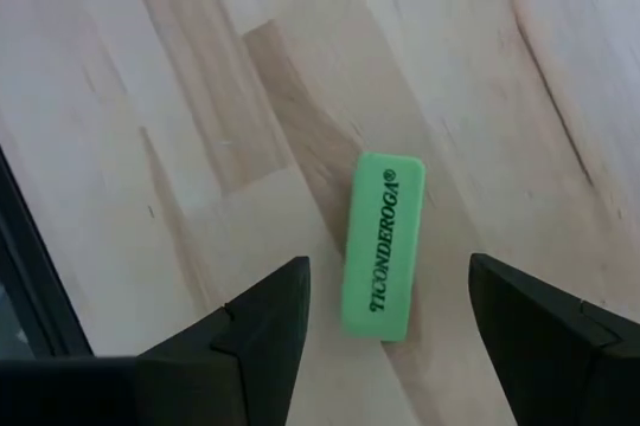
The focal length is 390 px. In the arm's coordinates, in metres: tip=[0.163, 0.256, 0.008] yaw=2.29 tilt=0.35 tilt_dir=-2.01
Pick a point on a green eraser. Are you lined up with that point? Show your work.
Green eraser: at (390, 175)
Where the gripper would land: (398, 271)
Error right in the image ≈ -0.002 m
Error up in the image ≈ 0.028 m
Image right, in the arm's axes = (cos(yaw), sin(yaw)) = (cos(2.29), sin(2.29)) = (-0.659, 0.752)
Image up, in the arm's axes = (-sin(yaw), cos(yaw)) = (-0.752, -0.659)
Move = error right * image right + error up * image up = -0.002 * (-0.659, 0.752) + 0.028 * (-0.752, -0.659) = (-0.020, -0.020) m
Target = tip + move = (0.163, 0.256) + (-0.020, -0.020) = (0.143, 0.236) m
Distance to move = sqrt((-0.020)^2 + (-0.020)^2) = 0.028 m
Lined up (within 0.02 m)? 0.028 >= 0.02, so no
